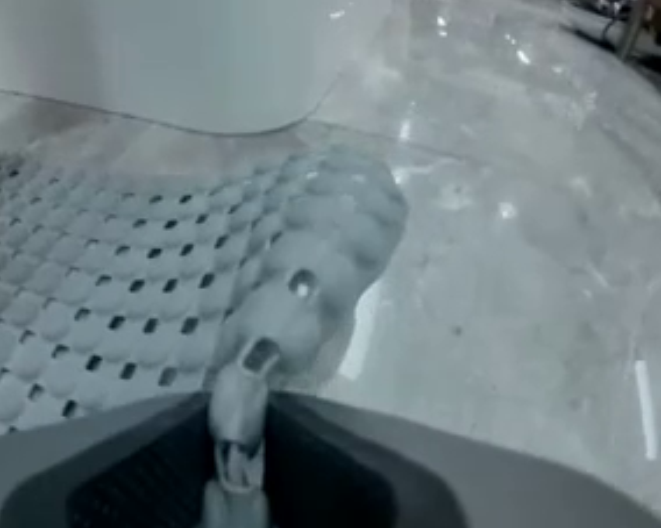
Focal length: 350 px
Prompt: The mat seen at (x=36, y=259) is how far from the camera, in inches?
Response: 5.4

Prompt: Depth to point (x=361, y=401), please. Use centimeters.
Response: 19.3

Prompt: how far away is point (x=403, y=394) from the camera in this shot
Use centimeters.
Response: 19.8

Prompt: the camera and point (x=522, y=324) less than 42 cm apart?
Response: Yes.

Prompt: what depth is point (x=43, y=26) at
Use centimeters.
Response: 25.0

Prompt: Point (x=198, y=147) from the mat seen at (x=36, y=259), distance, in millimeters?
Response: 199

